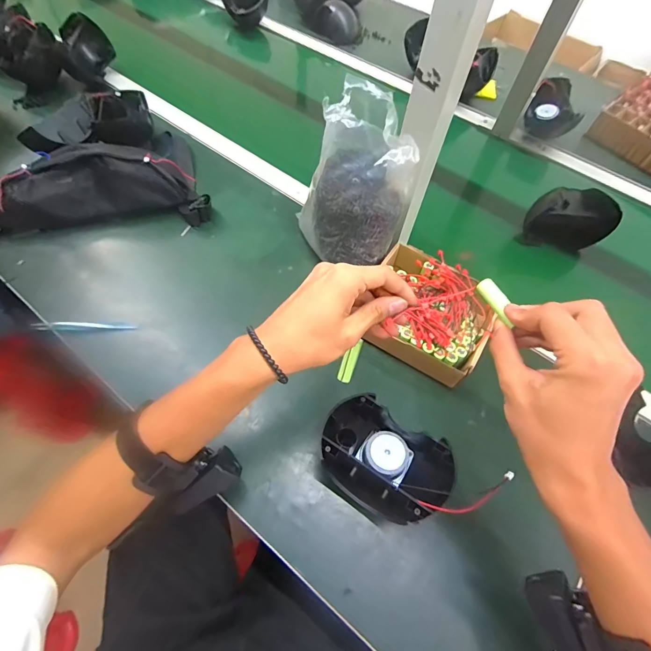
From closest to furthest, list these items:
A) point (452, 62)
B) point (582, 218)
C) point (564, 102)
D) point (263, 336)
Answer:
point (263, 336) < point (452, 62) < point (582, 218) < point (564, 102)

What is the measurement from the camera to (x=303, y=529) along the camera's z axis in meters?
0.382

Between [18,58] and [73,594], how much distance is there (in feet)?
3.949

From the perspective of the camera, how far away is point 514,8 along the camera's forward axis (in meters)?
1.828

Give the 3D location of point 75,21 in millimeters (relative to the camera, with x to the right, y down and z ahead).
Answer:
(-481, -586, 704)

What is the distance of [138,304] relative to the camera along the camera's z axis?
0.498 metres

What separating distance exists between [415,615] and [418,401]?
225 millimetres

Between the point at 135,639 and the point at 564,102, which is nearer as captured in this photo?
the point at 135,639

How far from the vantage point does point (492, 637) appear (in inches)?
13.87

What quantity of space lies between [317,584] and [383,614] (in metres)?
0.068

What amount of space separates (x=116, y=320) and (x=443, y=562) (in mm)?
490

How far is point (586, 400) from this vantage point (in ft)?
0.755

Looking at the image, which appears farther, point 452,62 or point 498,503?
point 498,503

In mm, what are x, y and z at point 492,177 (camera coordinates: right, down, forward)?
(398, -353, 872)

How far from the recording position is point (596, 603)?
0.246 meters

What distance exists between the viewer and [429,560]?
0.382m

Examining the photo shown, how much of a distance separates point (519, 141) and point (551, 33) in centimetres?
19.3

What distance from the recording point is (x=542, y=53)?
637 mm

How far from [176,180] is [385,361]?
1.403 feet

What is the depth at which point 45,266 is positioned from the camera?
0.527 m

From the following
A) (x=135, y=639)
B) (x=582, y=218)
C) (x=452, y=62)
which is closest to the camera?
(x=452, y=62)

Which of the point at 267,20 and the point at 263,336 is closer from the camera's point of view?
the point at 263,336

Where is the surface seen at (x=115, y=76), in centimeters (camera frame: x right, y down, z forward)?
(-44.6, -52.9, 77.6)
